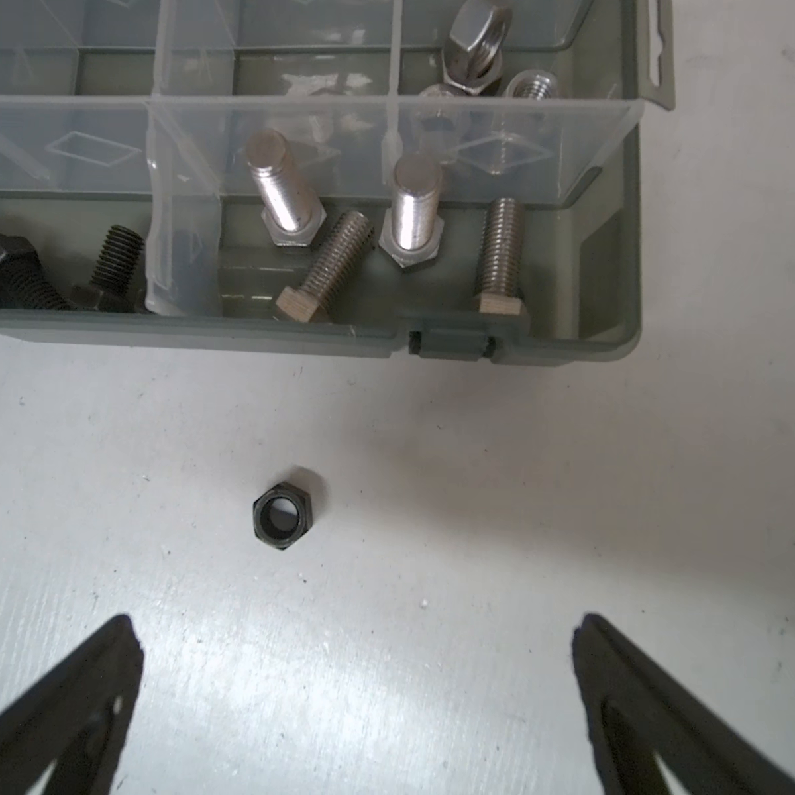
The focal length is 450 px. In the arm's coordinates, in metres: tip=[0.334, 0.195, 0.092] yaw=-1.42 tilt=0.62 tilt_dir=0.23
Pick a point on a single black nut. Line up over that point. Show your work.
Single black nut: at (287, 513)
Where the gripper would land: (363, 567)
Gap right in the picture ≈ -0.030 m
Gap up in the picture ≈ 0.019 m
Picture right, in the arm's axes = (cos(yaw), sin(yaw)) = (cos(-1.42), sin(-1.42)) = (0.150, -0.989)
Picture up, in the arm's axes = (-sin(yaw), cos(yaw)) = (0.989, 0.150)
Move = gap right × picture right + gap up × picture up = -0.030 × (0.150, -0.989) + 0.019 × (0.989, 0.150) = (0.014, 0.033) m
Target = tip + move = (0.334, 0.195) + (0.014, 0.033) = (0.348, 0.228) m
Distance to move = √(0.014² + 0.033²) = 0.036 m
Lined up already (within 0.02 m)? 0.036 ≥ 0.02, so no
